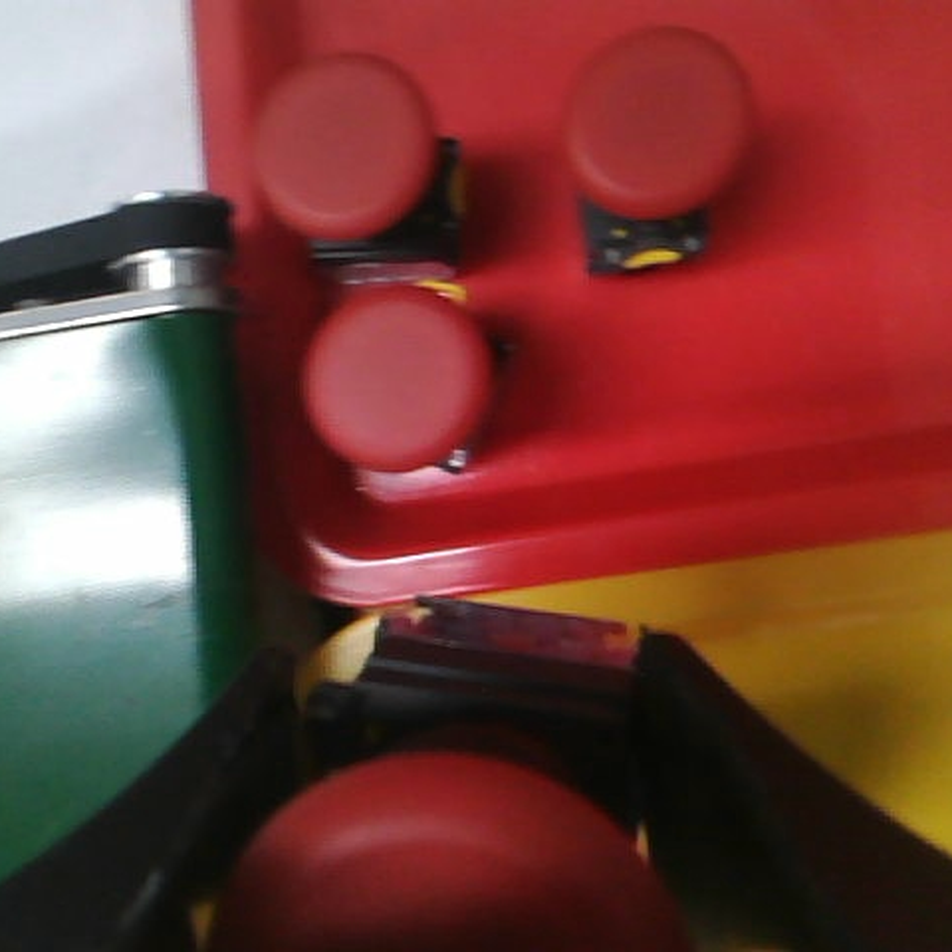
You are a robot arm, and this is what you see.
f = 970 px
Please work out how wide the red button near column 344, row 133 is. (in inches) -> Best guess: 1.5 inches.
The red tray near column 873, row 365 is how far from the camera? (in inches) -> Maybe 10.3 inches.
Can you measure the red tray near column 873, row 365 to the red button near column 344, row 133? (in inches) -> Around 6.0 inches, point to point.
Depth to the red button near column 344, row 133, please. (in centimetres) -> Roughly 20.0 centimetres.
